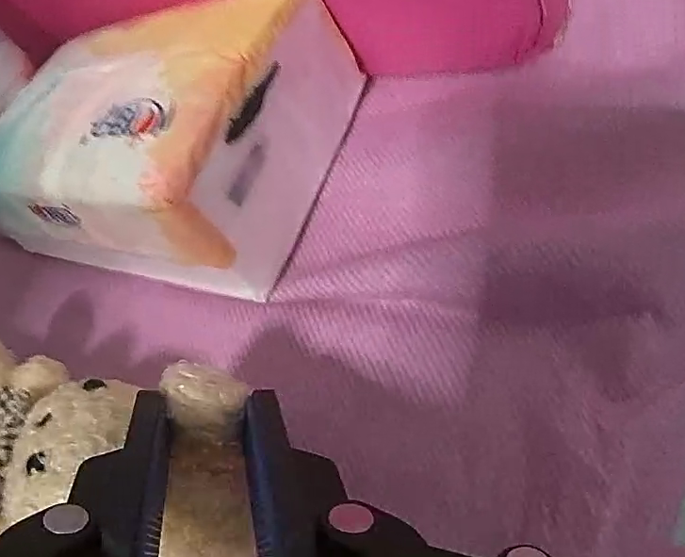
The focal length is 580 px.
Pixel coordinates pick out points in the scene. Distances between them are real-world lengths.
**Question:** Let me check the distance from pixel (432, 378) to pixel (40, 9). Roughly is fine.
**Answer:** 21 cm

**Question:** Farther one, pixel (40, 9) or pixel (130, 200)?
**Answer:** pixel (40, 9)

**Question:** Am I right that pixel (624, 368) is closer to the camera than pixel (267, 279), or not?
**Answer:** yes

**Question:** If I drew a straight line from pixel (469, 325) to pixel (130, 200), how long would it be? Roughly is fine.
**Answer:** 8 cm

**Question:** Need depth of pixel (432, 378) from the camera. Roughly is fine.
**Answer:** 13 cm

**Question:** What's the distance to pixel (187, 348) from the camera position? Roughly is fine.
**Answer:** 16 cm

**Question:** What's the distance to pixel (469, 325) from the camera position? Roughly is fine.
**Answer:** 13 cm

